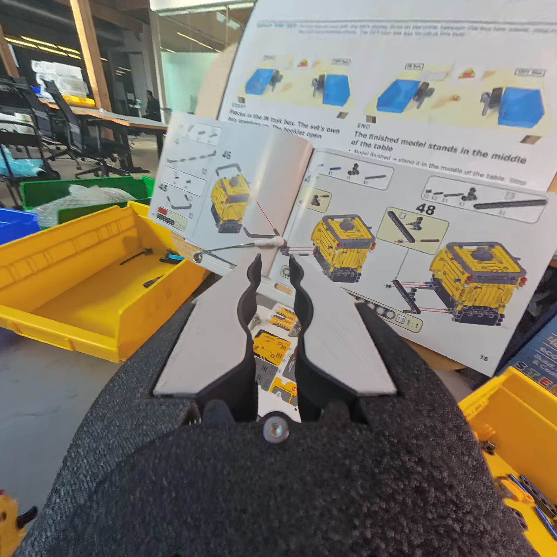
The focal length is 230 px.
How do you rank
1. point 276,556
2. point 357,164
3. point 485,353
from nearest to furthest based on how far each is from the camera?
point 276,556, point 485,353, point 357,164

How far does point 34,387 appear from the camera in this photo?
0.274 metres

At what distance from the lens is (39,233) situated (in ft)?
1.133

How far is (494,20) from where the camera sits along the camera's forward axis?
165 millimetres

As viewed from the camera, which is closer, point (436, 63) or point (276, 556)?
point (276, 556)

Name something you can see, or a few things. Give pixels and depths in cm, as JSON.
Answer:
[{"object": "larger white printed sheet", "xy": [392, 75], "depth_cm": 18.9}, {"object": "yellow model", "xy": [346, 251], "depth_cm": 20.3}]

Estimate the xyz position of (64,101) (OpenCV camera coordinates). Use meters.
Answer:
(-2.235, -1.844, 2.437)

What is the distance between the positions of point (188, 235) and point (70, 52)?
23.440 ft

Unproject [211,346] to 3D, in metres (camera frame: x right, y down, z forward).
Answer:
(-0.022, 0.022, 0.076)

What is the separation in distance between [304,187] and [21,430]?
1.228 ft

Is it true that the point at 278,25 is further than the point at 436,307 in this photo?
Yes

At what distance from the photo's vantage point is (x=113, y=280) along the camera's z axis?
1.435ft

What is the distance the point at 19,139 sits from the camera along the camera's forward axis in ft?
5.116

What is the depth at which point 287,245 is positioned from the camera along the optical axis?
222mm

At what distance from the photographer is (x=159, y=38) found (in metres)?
4.504

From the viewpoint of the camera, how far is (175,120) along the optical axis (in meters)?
0.265

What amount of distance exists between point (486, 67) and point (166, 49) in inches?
259.76

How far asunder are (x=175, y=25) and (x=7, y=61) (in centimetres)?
295.1
